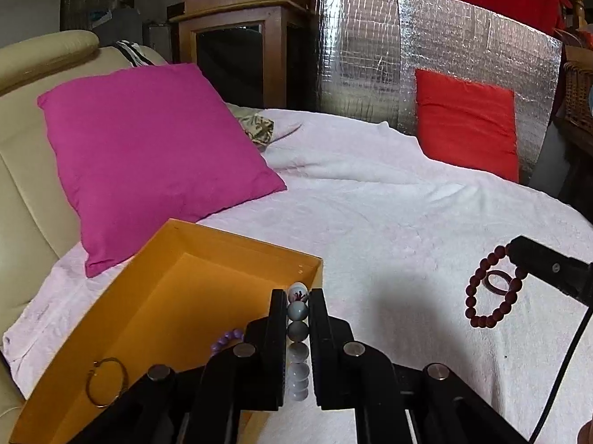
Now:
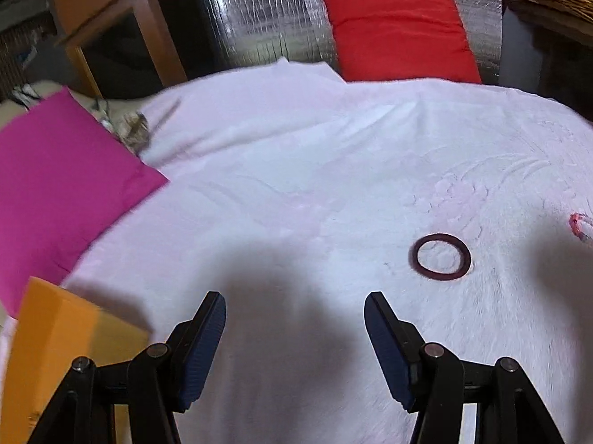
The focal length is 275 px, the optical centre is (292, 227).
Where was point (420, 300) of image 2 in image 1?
[490, 304]
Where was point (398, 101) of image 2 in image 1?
[465, 183]
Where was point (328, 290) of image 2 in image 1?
[441, 288]
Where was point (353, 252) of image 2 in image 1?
[452, 270]
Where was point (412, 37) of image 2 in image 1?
[477, 133]
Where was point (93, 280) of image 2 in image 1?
hidden
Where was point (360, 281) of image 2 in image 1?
[457, 288]
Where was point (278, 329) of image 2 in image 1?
[415, 305]
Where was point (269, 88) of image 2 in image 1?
[377, 143]
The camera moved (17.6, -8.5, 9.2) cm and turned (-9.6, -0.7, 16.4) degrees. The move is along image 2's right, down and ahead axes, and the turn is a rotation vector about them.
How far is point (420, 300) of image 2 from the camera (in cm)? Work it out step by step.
Same point in image 1: (490, 304)
Lens distortion: too large to triangulate
Estimated depth ≈ 19.7 cm
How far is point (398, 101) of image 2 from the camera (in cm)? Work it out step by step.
Same point in image 1: (465, 183)
Lens distortion: too large to triangulate
Estimated depth ≈ 44.4 cm
